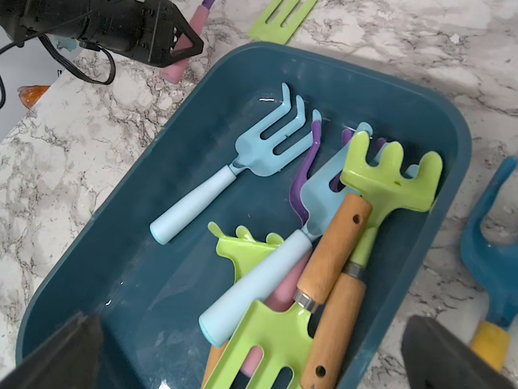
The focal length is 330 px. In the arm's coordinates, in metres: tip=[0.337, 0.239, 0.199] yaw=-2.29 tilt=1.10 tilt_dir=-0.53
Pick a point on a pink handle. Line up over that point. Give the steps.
Pink handle: at (280, 300)
Where the gripper would land: (328, 370)
Error right in the image ≈ -0.028 m
Error up in the image ≈ 0.042 m
Image right, in the arm's axes = (cos(yaw), sin(yaw)) = (cos(-2.29), sin(-2.29)) = (-0.659, -0.752)
Image up, in the arm's axes = (-sin(yaw), cos(yaw)) = (0.752, -0.659)
Move = error right · image right + error up · image up = -0.028 · (-0.659, -0.752) + 0.042 · (0.752, -0.659) = (0.050, -0.007) m
Goal = tip + move = (0.337, 0.239) + (0.050, -0.007) = (0.387, 0.232) m
Distance to move = √(0.050² + (-0.007)²) = 0.050 m
Lined up before moving (within 0.02 m)? 0.050 ≥ 0.02, so no
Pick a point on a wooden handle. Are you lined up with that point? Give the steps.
Wooden handle: at (329, 257)
Where the gripper would land: (328, 370)
Error right in the image ≈ 0.012 m
Error up in the image ≈ 0.065 m
Image right, in the arm's axes = (cos(yaw), sin(yaw)) = (cos(-2.29), sin(-2.29)) = (-0.659, -0.752)
Image up, in the arm's axes = (-sin(yaw), cos(yaw)) = (0.752, -0.659)
Move = error right · image right + error up · image up = 0.012 · (-0.659, -0.752) + 0.065 · (0.752, -0.659) = (0.041, -0.052) m
Goal = tip + move = (0.337, 0.239) + (0.041, -0.052) = (0.378, 0.187) m
Distance to move = √(0.041² + (-0.052)²) = 0.066 m
Lined up (within 0.02 m)? 0.066 ≥ 0.02, so no
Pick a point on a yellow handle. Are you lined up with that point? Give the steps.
Yellow handle: at (491, 339)
Where the gripper would land: (328, 370)
Error right in the image ≈ 0.102 m
Error up in the image ≈ 0.015 m
Image right, in the arm's axes = (cos(yaw), sin(yaw)) = (cos(-2.29), sin(-2.29)) = (-0.659, -0.752)
Image up, in the arm's axes = (-sin(yaw), cos(yaw)) = (0.752, -0.659)
Move = error right · image right + error up · image up = 0.102 · (-0.659, -0.752) + 0.015 · (0.752, -0.659) = (-0.056, -0.087) m
Goal = tip + move = (0.337, 0.239) + (-0.056, -0.087) = (0.281, 0.152) m
Distance to move = √((-0.056)² + (-0.087)²) = 0.103 m
Lined up (within 0.02 m)? 0.103 ≥ 0.02, so no
